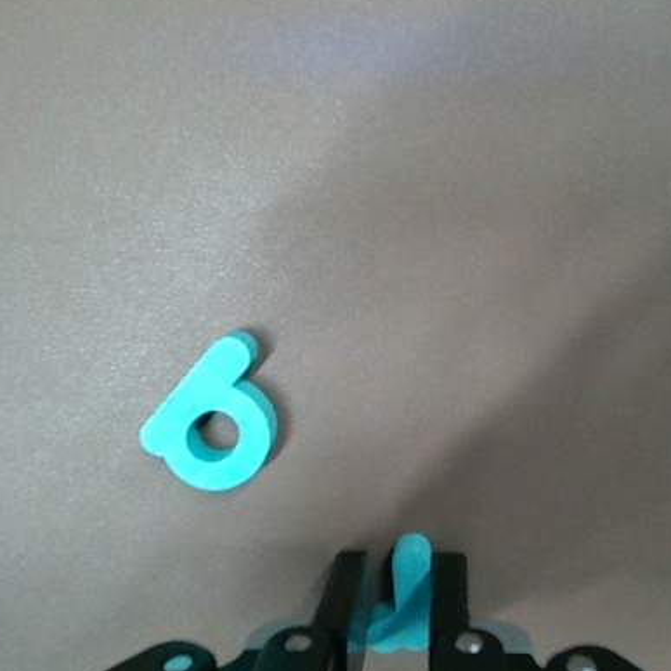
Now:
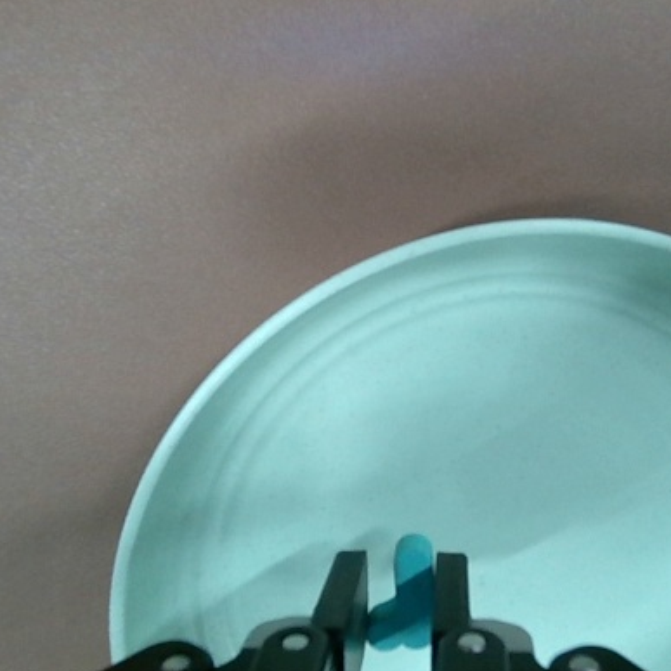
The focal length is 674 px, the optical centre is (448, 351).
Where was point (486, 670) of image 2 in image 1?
on the gripper
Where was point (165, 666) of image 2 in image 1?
on the gripper
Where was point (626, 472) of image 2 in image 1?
out of view
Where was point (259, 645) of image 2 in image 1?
on the gripper
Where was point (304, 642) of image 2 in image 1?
on the gripper
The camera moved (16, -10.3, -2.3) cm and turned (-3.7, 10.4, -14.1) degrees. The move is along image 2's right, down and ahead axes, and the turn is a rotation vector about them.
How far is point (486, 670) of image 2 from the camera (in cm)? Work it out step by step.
Same point in image 1: it moves with the camera, so can't triangulate
Depth ≈ 11.0 cm
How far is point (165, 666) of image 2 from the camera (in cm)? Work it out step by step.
Same point in image 1: it moves with the camera, so can't triangulate
Depth ≈ 10.8 cm
